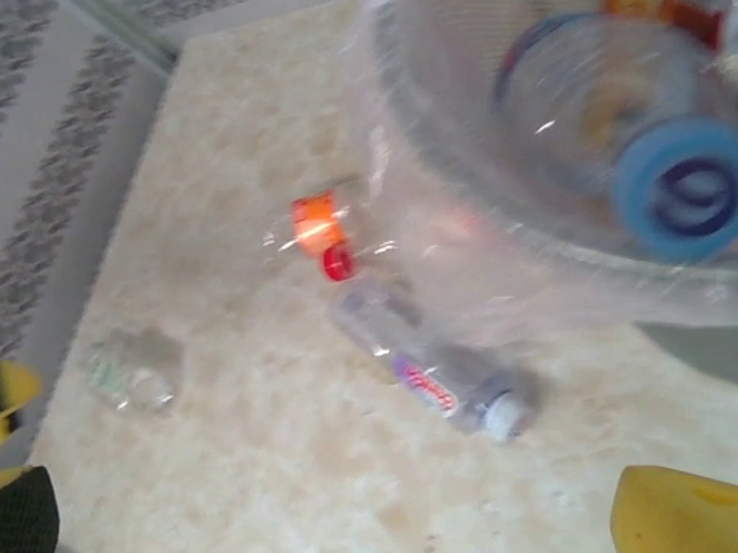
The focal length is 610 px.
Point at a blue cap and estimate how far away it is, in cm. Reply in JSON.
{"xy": [692, 179], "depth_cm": 13.9}
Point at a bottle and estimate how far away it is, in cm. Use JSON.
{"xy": [476, 393], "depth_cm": 41.1}
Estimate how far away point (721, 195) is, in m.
0.14
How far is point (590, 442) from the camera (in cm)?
40.3
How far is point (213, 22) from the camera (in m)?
0.86
